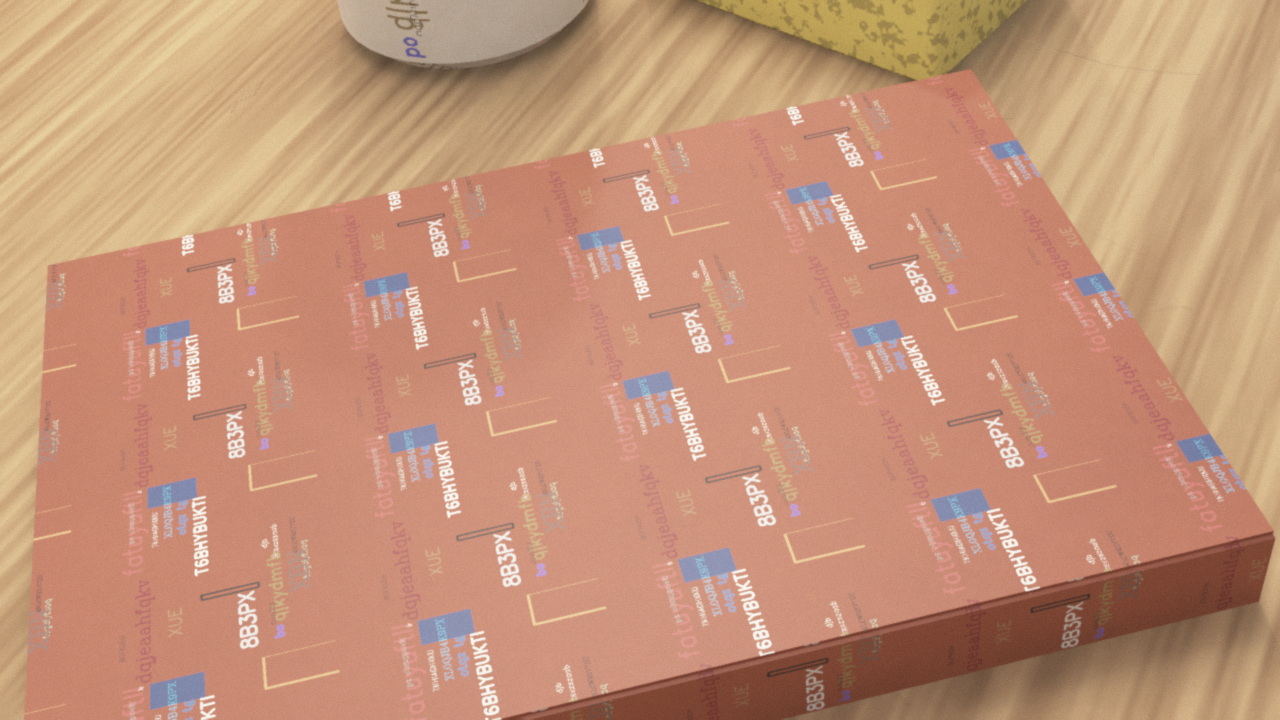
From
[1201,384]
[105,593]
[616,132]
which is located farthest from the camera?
[616,132]

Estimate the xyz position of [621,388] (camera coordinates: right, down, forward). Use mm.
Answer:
(-4, 6, 366)

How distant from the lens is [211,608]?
0.33 m

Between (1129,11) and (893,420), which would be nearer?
(893,420)

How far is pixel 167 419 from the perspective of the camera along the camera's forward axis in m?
0.37

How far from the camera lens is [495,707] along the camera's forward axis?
0.31 m

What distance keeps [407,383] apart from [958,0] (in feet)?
0.62

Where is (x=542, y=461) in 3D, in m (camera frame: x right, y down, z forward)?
(-0.020, 0.021, 0.353)

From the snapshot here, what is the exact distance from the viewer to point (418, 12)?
0.48 metres

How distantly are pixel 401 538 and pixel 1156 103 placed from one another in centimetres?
24.2

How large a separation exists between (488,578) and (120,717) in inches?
2.88

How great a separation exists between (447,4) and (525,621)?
21.5cm

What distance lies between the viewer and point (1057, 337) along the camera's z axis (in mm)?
364

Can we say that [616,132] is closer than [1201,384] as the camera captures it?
No

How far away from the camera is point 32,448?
400 millimetres

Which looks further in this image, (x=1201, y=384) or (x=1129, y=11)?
(x=1129, y=11)

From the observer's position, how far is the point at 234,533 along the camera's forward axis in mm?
346

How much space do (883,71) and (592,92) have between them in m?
0.08

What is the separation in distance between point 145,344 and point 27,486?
0.04 m

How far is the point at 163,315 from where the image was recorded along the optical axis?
1.305 feet

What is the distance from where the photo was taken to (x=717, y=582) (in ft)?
1.07

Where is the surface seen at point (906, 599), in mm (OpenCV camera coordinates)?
(50, 45, 318)

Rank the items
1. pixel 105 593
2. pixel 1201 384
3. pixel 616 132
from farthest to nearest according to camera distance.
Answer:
1. pixel 616 132
2. pixel 1201 384
3. pixel 105 593
